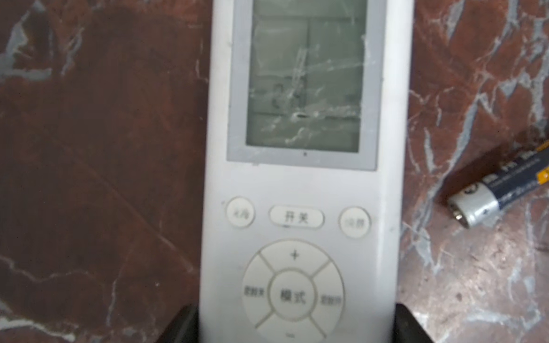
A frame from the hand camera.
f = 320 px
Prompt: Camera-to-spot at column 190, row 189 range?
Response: 10.5 cm

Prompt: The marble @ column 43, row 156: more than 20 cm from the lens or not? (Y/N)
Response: N

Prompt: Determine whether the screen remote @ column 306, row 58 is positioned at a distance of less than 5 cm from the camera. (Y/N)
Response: N

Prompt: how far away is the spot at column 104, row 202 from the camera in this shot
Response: 10.8 cm

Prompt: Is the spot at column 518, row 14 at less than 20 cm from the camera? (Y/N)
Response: Y

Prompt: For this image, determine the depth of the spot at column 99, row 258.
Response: 11.0 cm

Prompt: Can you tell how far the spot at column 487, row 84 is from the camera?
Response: 9.3 cm

